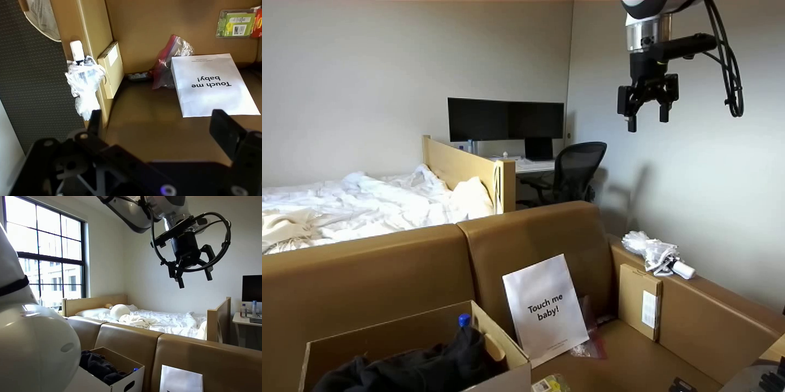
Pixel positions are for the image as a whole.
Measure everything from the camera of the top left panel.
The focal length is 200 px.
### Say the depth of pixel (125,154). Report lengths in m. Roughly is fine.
0.09 meters

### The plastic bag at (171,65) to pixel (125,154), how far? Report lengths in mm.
799 millimeters

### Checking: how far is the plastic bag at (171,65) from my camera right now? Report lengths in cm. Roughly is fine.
86 centimeters

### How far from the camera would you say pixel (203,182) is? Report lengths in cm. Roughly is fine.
9 centimeters

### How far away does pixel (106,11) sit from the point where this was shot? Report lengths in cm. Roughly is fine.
86 centimeters

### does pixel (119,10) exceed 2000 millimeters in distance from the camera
nope

